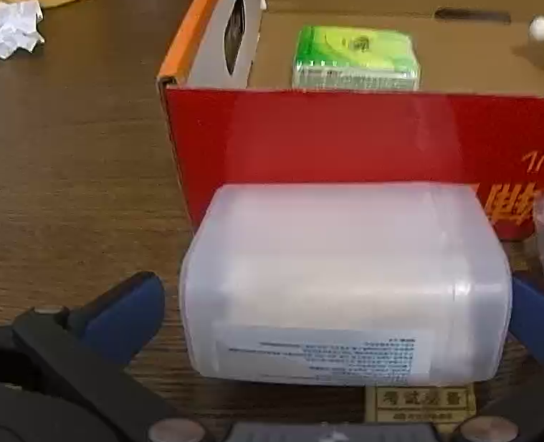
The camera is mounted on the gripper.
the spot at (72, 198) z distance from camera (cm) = 23
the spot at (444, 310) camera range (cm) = 13
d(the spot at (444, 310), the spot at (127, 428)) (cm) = 9
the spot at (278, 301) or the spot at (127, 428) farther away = spot at (278, 301)
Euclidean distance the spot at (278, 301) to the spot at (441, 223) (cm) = 5
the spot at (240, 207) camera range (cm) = 16
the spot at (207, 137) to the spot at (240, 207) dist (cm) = 3
